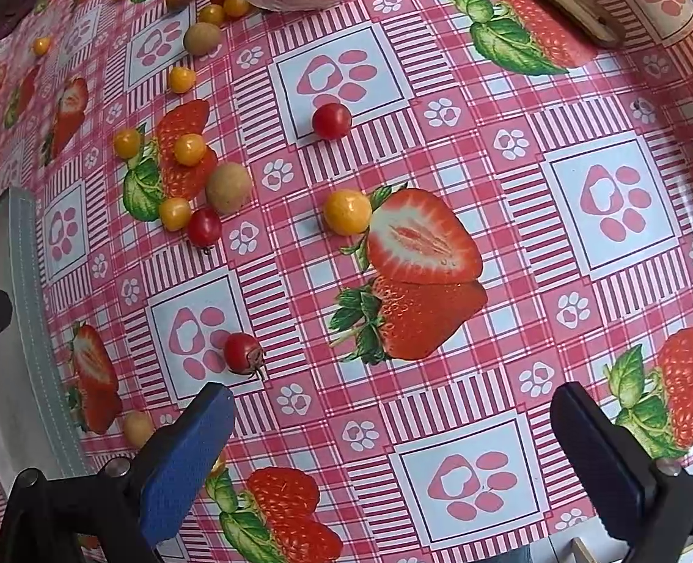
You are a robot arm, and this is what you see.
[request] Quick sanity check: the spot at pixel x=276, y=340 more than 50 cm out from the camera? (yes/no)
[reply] no
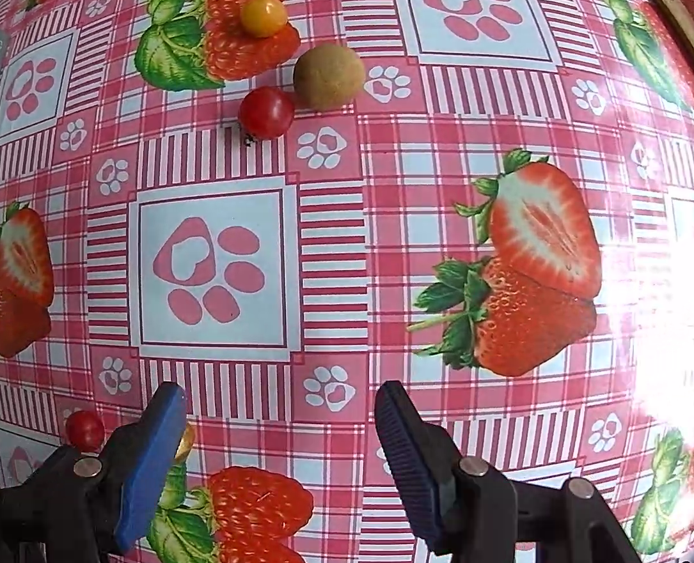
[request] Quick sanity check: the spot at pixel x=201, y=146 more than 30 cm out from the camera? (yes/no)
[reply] no
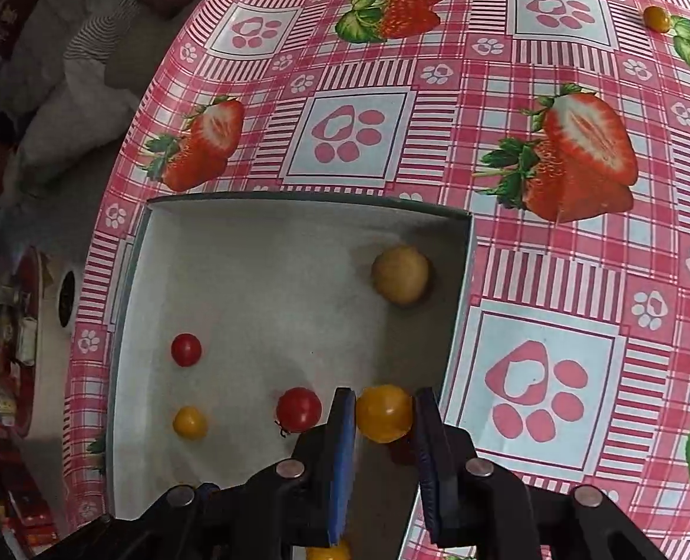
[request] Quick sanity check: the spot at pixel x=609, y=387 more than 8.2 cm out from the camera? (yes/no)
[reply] yes
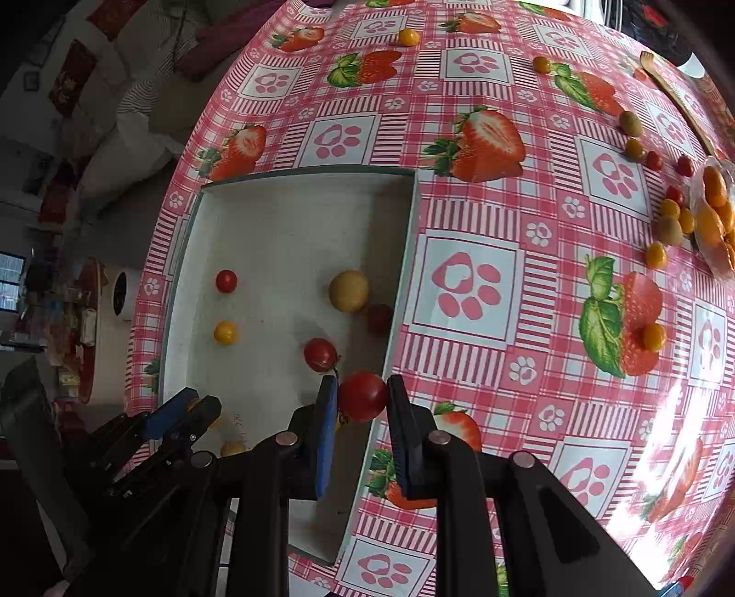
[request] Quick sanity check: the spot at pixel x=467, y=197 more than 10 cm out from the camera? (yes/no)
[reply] yes
